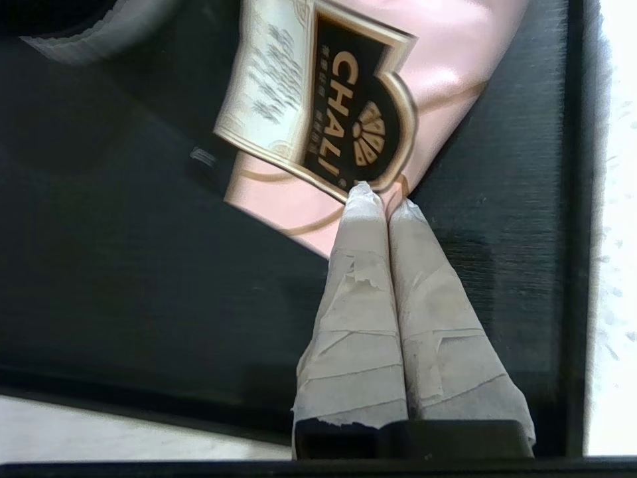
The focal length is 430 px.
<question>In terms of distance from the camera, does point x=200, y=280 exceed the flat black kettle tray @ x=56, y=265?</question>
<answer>No.</answer>
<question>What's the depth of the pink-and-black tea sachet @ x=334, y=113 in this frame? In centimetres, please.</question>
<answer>13.0 centimetres.</answer>
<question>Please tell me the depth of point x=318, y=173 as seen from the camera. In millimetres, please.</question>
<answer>137 millimetres.</answer>
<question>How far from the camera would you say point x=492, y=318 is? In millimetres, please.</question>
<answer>129 millimetres.</answer>
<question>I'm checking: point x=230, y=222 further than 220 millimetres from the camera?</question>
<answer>No.</answer>
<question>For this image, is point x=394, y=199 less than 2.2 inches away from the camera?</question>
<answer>No.</answer>
